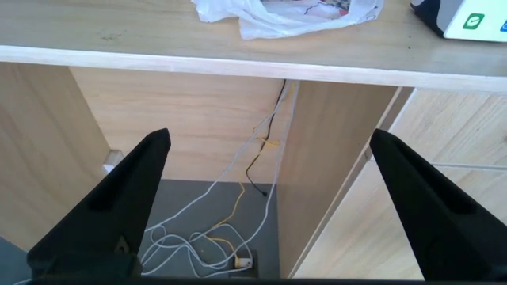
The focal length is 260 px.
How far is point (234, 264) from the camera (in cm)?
113.8
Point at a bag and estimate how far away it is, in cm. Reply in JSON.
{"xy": [273, 19], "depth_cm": 30.5}
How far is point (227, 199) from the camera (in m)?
1.314
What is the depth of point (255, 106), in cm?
100.6
